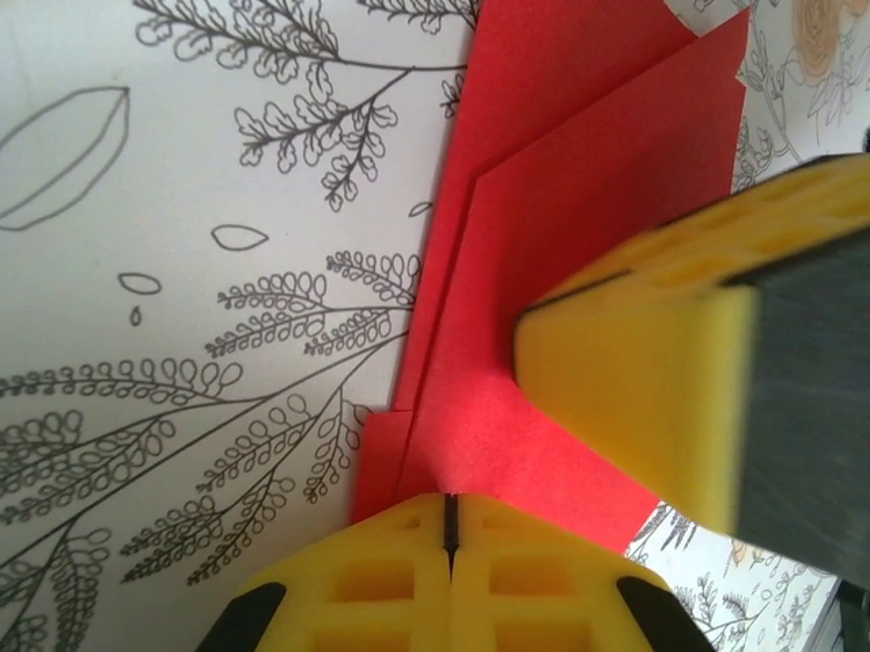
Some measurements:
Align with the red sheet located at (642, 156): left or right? It's right for the red sheet located at (642, 156).
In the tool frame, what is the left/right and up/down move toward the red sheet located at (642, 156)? Move the gripper 1.7 inches to the right and 2.2 inches up.
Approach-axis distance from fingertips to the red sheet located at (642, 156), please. I'd say 2.0 inches.
